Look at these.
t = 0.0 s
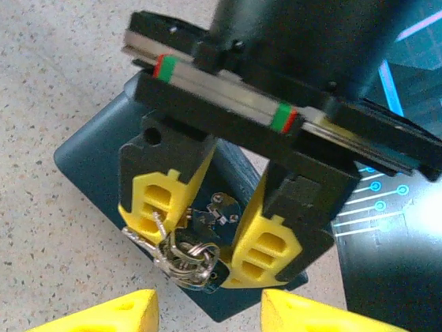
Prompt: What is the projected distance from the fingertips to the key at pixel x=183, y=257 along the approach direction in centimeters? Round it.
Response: 3 centimeters

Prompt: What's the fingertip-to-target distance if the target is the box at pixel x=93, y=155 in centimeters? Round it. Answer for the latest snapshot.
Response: 12 centimeters

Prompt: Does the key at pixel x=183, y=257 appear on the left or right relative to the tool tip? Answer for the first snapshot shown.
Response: left

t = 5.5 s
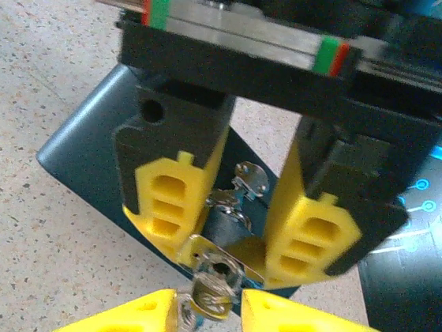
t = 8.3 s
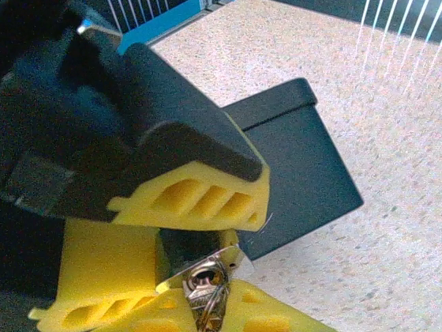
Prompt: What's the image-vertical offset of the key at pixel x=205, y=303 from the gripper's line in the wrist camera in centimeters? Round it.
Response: up by 1 centimeter

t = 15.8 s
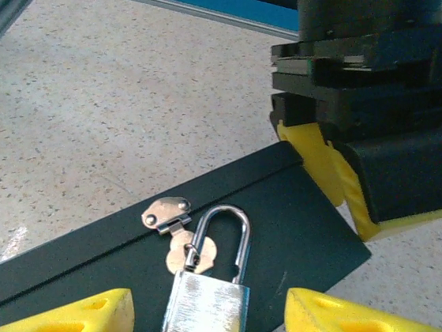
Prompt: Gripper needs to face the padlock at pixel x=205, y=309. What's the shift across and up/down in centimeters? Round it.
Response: left by 0 centimeters, down by 2 centimeters

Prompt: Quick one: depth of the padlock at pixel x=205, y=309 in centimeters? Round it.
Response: 12 centimeters

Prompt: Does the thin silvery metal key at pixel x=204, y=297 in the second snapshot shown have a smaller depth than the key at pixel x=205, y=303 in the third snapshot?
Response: nope

